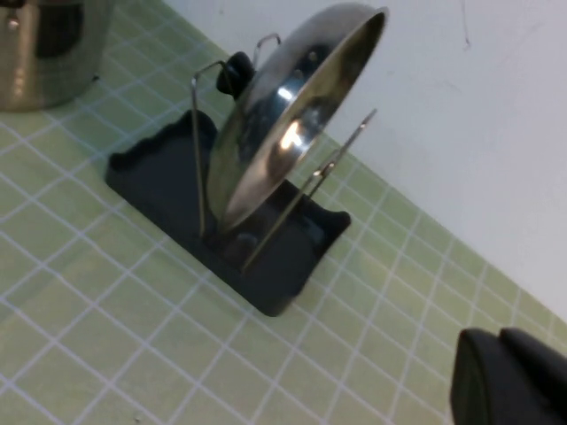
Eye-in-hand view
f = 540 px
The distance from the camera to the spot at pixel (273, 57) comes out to 36 cm.
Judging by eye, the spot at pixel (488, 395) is 9 cm from the camera.
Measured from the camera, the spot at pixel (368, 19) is 36 cm away.
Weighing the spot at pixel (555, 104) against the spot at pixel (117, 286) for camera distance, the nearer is the spot at pixel (117, 286).
